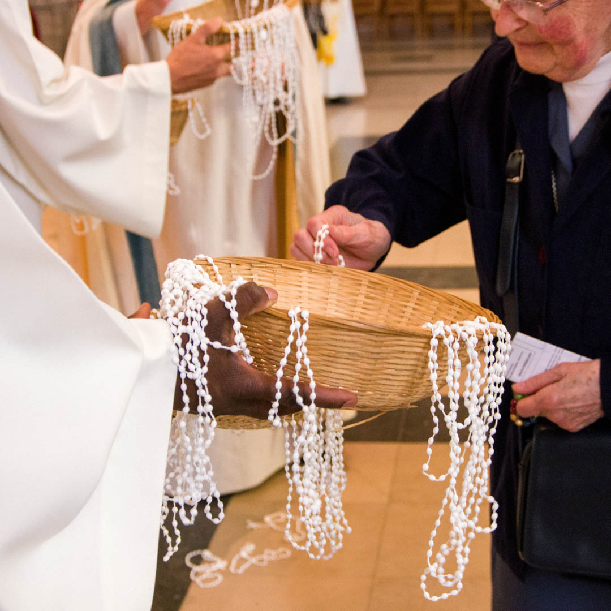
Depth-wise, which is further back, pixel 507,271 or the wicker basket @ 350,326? pixel 507,271
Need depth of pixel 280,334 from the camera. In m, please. 1.357
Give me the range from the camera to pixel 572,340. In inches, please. 65.3
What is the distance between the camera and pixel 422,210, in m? 1.895
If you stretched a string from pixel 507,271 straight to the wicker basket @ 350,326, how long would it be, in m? 0.444
